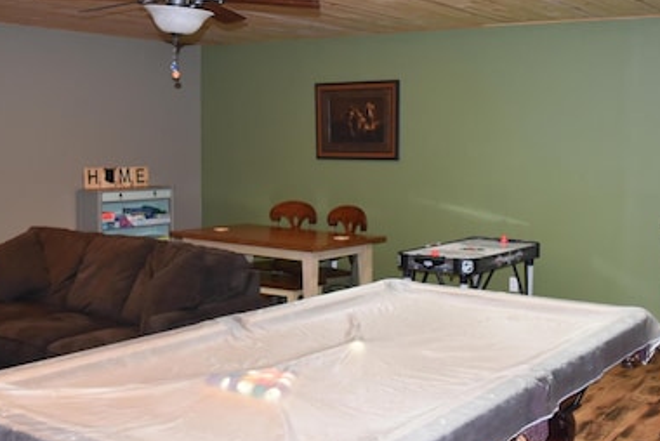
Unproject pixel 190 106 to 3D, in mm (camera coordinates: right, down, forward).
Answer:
(-1315, -1074, 8128)

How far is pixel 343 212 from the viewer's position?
6.95 meters

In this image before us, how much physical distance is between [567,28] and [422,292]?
2978 millimetres

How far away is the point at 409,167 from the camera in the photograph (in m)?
6.90

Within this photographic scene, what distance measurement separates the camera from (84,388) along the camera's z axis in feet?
7.90

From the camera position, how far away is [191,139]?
8.17 meters

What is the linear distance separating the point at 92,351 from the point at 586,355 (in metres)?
1.58

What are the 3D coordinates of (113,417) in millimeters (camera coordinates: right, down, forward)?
(-540, 494, 2165)

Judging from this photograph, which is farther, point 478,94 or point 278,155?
point 278,155

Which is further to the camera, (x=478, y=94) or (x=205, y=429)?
(x=478, y=94)

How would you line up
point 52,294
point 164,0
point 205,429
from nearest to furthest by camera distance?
point 205,429 < point 164,0 < point 52,294

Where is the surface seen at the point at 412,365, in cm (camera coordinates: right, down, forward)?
(26, 46, 270)

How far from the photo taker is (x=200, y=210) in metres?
8.30

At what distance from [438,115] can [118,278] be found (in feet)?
9.70

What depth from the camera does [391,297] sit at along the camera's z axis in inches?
149

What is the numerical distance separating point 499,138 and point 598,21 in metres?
1.10

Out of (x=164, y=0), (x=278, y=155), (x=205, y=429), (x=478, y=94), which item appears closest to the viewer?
(x=205, y=429)

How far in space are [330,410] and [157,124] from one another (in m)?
5.95

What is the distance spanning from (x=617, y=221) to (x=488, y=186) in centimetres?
102

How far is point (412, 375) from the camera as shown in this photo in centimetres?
257

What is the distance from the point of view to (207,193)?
8261mm

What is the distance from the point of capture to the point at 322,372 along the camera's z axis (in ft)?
8.54

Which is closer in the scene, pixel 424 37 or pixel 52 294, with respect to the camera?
pixel 52 294
